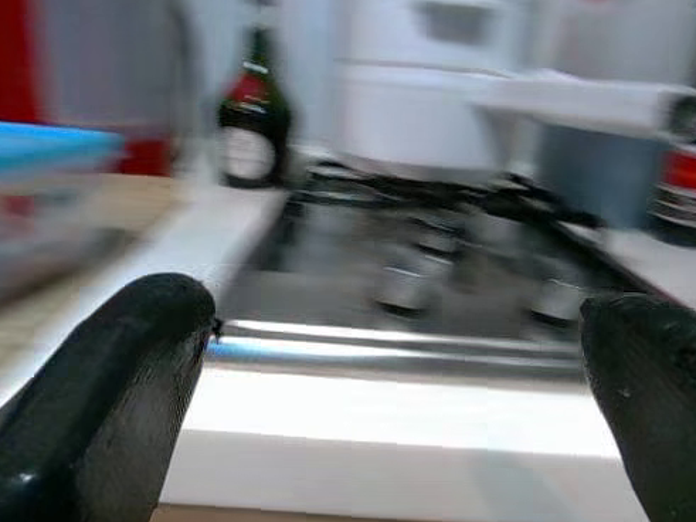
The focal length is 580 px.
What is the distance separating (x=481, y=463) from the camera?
20.4 cm

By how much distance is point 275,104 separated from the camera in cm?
61.0

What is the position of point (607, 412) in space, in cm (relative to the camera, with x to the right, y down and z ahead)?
(4.3, 2.5, 9.4)

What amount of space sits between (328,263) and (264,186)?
0.306 m

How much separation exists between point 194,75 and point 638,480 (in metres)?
0.657

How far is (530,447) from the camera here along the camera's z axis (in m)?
0.204

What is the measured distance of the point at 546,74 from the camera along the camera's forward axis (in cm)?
42.3

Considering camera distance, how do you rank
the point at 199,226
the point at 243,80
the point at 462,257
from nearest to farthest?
the point at 462,257 → the point at 199,226 → the point at 243,80

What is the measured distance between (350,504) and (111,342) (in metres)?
0.164

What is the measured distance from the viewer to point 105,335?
0.071 m

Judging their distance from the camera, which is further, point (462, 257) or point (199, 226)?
point (199, 226)

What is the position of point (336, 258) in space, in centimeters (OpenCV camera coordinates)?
(-0.7, -0.2, 34.9)

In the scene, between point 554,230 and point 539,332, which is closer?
point 539,332

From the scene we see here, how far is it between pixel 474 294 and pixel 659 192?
332 millimetres

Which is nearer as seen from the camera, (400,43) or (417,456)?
(417,456)

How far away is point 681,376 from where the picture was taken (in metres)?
0.073

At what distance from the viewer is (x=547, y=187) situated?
608 mm

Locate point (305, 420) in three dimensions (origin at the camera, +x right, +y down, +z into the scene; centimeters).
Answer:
(-1.5, 5.8, 21.0)

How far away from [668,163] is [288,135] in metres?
0.377

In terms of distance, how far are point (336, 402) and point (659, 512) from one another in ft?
0.494

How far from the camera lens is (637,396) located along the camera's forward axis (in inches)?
3.29

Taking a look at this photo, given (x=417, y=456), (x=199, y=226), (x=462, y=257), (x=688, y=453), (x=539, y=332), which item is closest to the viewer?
(x=688, y=453)

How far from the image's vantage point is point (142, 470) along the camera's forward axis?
73mm
